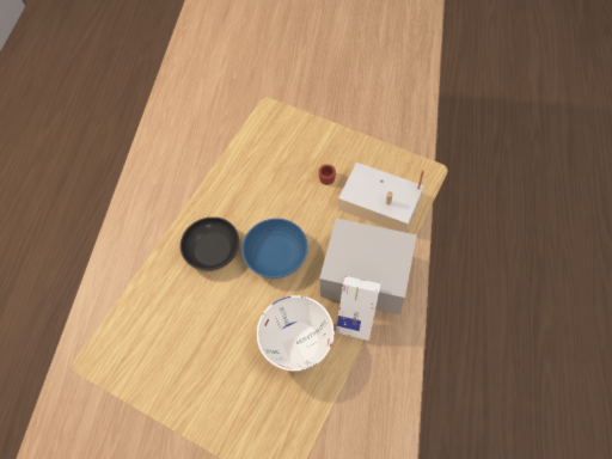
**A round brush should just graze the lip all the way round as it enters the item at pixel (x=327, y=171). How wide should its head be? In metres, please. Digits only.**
0.023

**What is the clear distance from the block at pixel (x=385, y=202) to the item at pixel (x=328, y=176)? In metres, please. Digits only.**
0.029

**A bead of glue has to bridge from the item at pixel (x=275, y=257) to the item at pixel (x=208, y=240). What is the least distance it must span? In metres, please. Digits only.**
0.007

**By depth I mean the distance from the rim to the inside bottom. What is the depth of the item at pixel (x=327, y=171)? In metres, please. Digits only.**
0.018

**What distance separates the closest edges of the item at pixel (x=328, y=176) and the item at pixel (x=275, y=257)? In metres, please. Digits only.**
0.108

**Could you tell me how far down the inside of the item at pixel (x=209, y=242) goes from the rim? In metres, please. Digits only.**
0.024

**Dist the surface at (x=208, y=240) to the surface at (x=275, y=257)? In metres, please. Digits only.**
0.125

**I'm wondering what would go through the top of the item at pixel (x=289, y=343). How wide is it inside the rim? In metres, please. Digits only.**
0.112

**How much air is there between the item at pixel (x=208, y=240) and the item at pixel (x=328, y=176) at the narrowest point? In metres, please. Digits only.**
0.182

